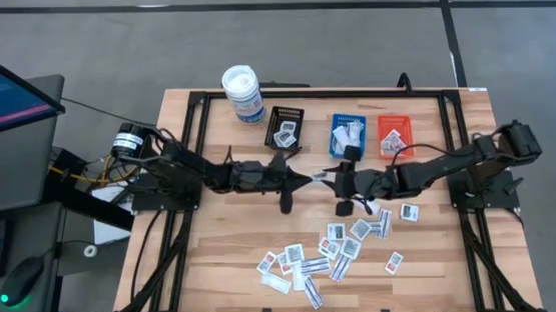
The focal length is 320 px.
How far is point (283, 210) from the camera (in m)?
0.81
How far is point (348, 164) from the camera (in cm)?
84.5
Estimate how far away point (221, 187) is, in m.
0.83
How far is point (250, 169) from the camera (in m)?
0.78
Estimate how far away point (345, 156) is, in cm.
84.5
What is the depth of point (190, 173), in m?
0.79
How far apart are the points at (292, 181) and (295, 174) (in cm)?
3.2
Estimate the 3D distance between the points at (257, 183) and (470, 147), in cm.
52.2
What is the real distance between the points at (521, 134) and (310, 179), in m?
0.51
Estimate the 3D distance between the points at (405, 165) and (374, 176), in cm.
9.7
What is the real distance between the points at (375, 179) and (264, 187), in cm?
30.0
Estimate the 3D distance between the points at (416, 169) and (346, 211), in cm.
21.6
